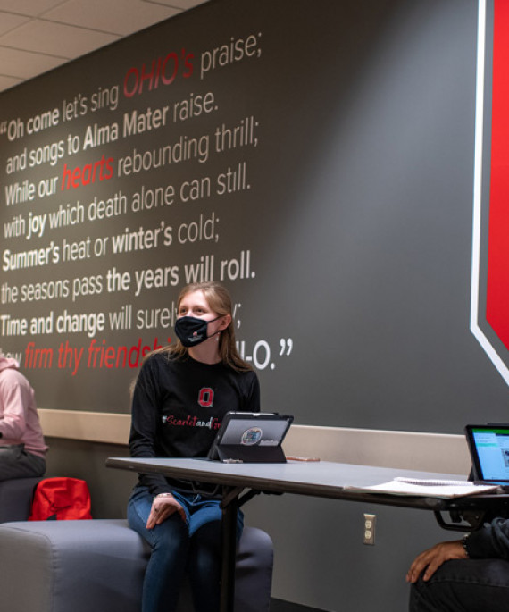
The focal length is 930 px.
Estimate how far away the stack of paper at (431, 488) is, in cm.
217.2
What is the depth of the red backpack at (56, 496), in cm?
532.0
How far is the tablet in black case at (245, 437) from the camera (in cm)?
301.8
